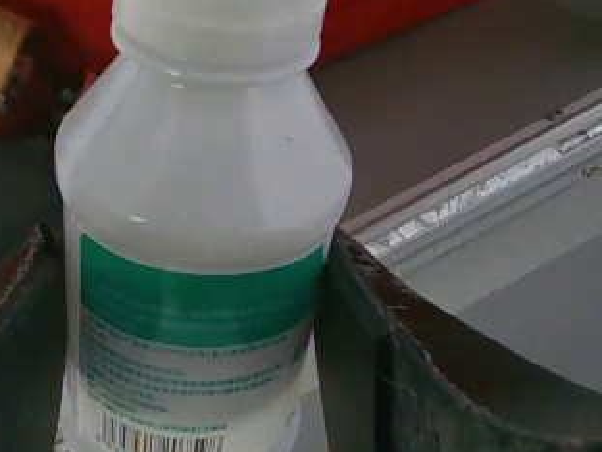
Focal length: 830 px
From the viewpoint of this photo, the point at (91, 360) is 5.1 inches away.
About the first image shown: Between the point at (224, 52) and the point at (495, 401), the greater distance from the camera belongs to the point at (224, 52).
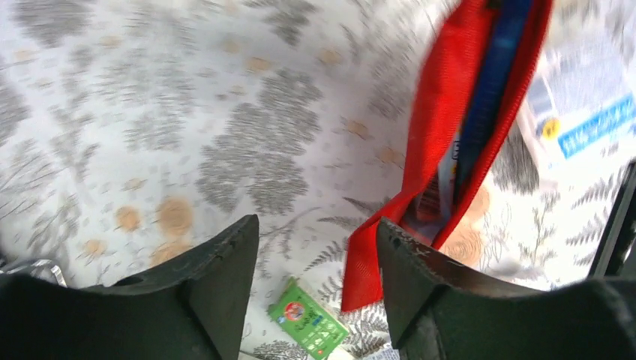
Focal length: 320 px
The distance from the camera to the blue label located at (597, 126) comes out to 9.7 inches.
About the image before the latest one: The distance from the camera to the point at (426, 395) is 3.1 inches.
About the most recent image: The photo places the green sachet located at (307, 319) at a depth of 9.9 inches.
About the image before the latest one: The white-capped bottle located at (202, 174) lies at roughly 4.3 inches from the camera.
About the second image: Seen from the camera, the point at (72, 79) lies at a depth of 10.3 inches.
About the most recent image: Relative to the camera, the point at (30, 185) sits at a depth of 10.4 inches.
